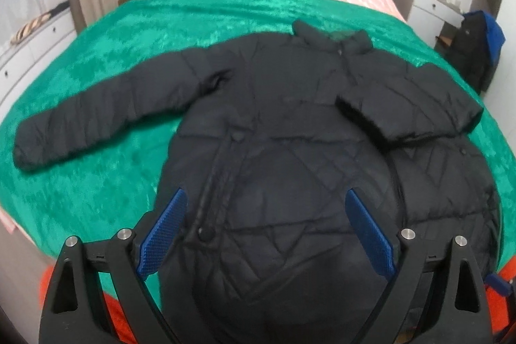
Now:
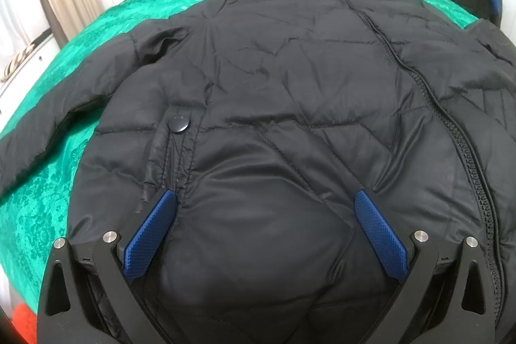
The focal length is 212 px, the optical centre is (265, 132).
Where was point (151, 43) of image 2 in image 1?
[210, 79]
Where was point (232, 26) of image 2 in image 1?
[265, 76]
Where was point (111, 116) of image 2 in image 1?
[191, 127]
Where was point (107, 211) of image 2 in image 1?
[196, 184]
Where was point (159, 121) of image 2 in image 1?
[225, 134]
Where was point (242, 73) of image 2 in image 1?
[274, 117]
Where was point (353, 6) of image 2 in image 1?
[349, 68]
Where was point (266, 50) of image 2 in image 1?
[287, 104]
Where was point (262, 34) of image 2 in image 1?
[285, 90]
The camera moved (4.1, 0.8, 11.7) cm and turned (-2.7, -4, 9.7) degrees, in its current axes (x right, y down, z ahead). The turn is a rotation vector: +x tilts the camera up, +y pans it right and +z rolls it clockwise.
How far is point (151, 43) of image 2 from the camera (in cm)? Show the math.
Match in image 1: (210, 79)
Lens distortion: too large to triangulate
Estimated depth ≈ 18.2 cm
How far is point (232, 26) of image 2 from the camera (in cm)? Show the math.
Match in image 1: (265, 76)
Lens distortion: too large to triangulate
Estimated depth ≈ 20.1 cm
